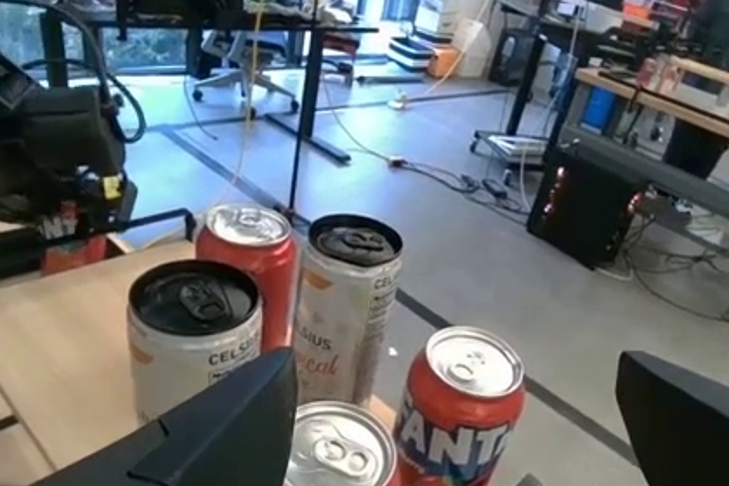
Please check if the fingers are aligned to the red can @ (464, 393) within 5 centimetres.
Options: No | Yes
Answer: No
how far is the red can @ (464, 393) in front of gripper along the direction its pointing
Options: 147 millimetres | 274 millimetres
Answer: 147 millimetres
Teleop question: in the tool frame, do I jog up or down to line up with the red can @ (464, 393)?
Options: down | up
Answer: down
